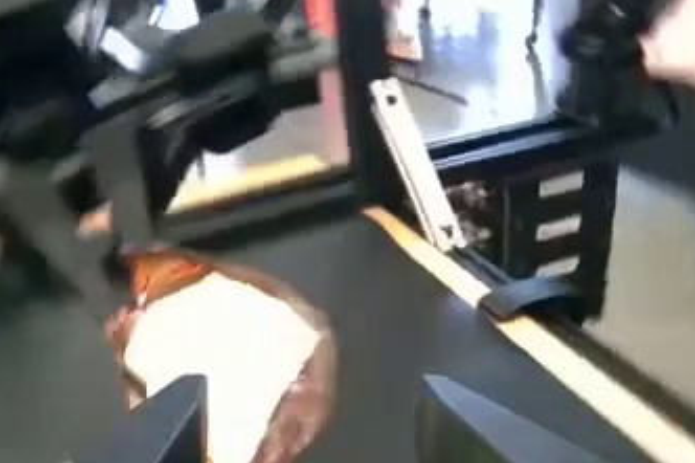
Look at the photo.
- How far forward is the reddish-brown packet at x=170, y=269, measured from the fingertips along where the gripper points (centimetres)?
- Roughly 12.2 centimetres
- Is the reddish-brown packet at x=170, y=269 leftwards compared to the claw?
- Yes
